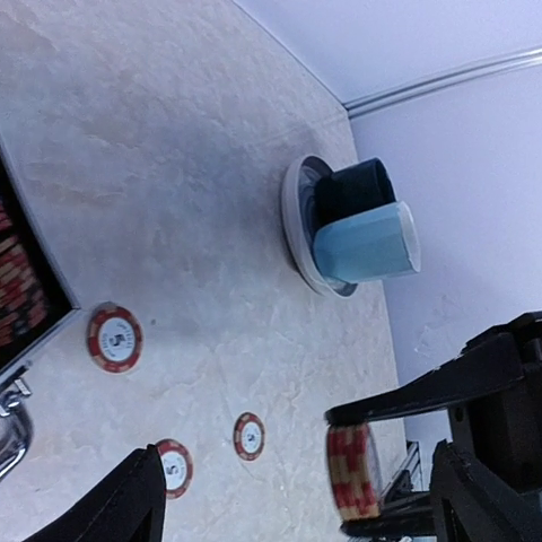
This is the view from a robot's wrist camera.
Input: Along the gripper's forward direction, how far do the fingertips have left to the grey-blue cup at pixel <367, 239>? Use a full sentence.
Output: Measured along the approach axis, the fingertips are short of the grey-blue cup at pixel <367, 239> by 32.6 cm.
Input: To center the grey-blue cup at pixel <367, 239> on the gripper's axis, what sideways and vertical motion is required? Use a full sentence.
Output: It's 8.1 cm right and 6.6 cm down in the gripper's frame.
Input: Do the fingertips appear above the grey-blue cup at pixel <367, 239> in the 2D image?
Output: No.
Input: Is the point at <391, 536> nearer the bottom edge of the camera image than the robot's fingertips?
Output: Yes.
